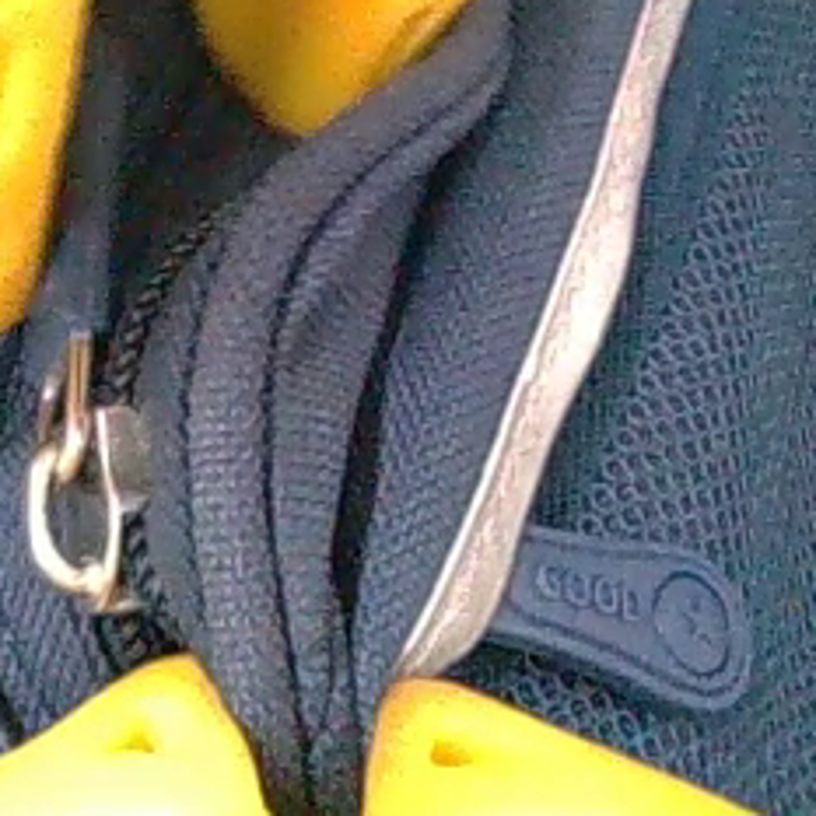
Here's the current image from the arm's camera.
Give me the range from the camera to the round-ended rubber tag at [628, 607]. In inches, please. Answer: About 4.4 in
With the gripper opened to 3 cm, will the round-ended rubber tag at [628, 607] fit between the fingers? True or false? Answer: True
